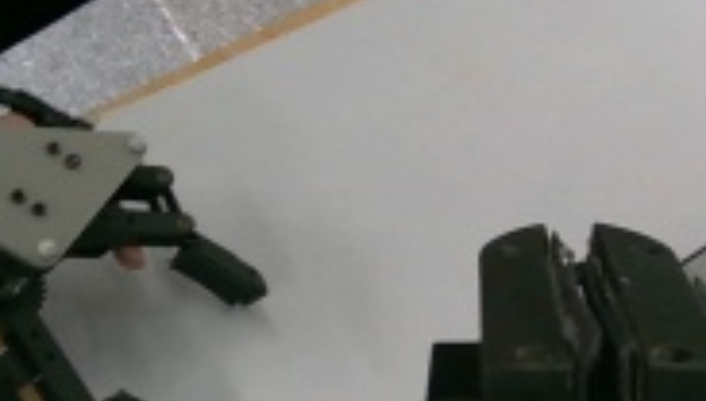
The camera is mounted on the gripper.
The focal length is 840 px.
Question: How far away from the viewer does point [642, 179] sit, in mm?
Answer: ~408 mm

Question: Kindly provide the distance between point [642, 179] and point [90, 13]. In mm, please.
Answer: ~1378 mm

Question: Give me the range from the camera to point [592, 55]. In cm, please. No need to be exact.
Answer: ~46 cm

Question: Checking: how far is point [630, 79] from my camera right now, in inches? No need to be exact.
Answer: ~18 in

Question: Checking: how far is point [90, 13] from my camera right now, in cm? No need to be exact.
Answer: ~161 cm

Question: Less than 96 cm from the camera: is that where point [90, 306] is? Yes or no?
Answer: yes

